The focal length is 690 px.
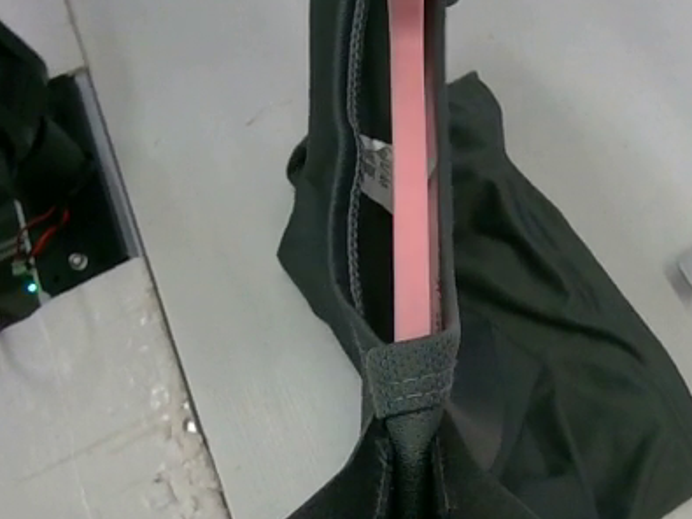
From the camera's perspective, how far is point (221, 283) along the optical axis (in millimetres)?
540

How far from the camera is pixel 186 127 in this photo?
607mm

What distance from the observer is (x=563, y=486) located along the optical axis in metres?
0.407

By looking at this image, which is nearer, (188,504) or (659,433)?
(659,433)

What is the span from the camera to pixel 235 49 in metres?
0.629

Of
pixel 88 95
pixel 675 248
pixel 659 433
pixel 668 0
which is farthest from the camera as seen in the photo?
pixel 88 95

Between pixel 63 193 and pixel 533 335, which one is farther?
pixel 63 193

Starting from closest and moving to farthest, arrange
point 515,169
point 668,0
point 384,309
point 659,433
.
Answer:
point 384,309, point 659,433, point 515,169, point 668,0

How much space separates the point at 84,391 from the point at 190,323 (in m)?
0.091

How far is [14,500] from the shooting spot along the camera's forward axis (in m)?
0.505

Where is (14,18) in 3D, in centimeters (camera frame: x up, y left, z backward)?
(22.0, 30.3, -69.2)

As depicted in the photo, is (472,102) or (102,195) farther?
(102,195)

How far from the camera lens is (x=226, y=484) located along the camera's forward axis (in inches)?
18.73

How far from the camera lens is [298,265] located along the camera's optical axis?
516mm

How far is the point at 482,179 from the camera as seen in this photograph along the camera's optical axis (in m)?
0.489

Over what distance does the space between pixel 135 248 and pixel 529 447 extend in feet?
1.120

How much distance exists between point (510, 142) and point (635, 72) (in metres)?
0.114

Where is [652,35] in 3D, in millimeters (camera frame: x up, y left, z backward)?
(178, -244, -539)

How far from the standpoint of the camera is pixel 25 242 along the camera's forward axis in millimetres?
588

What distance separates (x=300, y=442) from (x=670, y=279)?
28.1 centimetres

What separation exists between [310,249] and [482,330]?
140 mm

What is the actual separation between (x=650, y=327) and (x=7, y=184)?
0.480 meters

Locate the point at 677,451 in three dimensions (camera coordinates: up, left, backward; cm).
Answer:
(-12.2, -21.1, -40.9)
